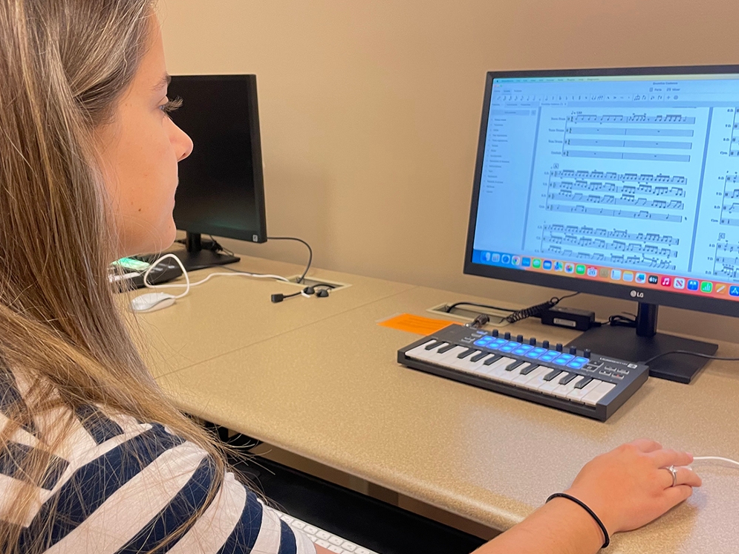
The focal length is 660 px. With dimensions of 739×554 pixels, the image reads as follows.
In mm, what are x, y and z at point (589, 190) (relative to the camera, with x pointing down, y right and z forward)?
(-141, 360, 1074)

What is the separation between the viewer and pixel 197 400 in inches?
36.9

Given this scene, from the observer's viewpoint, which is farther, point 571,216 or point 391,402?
point 571,216

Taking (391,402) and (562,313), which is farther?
(562,313)

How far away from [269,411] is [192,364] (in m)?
0.23

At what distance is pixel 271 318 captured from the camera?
1.29 m

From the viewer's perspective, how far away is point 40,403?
0.44m

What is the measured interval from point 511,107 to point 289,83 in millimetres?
766

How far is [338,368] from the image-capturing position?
1.03 meters

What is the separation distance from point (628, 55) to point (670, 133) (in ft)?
0.94

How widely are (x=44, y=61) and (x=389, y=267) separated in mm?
1191

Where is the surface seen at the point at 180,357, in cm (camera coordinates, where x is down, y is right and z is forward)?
(13, -31, 108)

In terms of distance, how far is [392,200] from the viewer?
5.20ft

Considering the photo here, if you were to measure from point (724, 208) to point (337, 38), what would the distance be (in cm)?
99

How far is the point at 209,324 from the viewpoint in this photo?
1250 mm

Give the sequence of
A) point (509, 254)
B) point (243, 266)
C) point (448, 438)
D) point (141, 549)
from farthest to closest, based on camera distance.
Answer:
point (243, 266)
point (509, 254)
point (448, 438)
point (141, 549)

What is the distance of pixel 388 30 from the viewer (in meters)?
1.50

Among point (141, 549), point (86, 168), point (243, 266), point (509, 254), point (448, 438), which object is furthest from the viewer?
point (243, 266)

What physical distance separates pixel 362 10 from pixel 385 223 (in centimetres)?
50

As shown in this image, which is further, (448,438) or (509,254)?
(509,254)

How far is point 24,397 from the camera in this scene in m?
0.44

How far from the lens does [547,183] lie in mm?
1115

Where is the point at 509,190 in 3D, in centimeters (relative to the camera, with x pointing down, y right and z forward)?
(-15, 25, 116)
